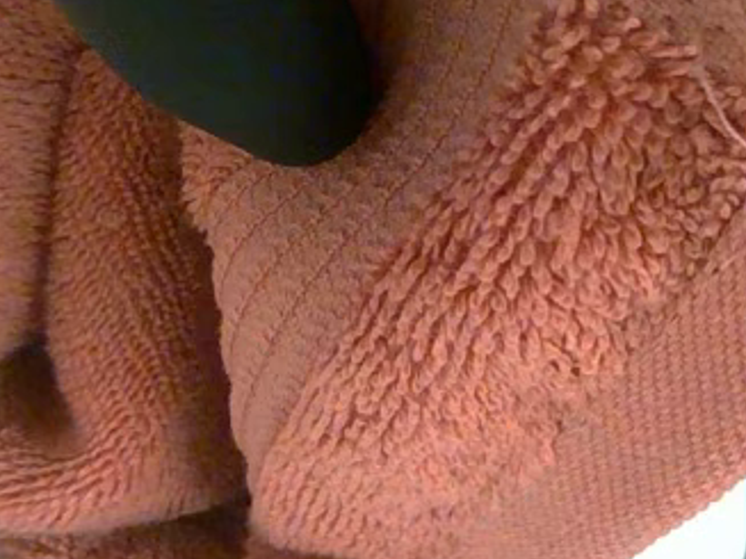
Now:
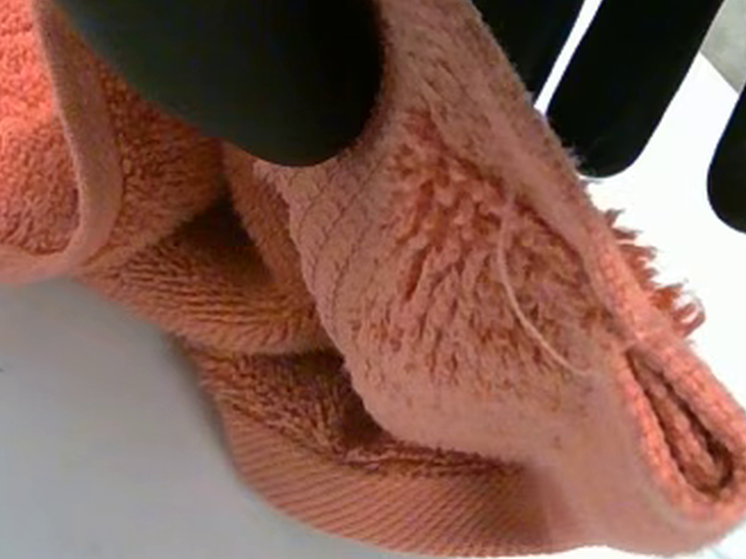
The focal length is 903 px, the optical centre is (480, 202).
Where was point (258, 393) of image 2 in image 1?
out of view
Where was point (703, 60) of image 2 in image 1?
hidden
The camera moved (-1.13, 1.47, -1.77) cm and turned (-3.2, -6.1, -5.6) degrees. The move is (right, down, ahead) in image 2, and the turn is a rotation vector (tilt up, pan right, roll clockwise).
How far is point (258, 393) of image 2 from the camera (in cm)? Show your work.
Same point in image 1: out of view, so can't triangulate
Estimated depth ≈ 17.4 cm
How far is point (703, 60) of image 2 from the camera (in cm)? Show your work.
Same point in image 1: hidden, so can't triangulate
Estimated depth ≈ 59.9 cm
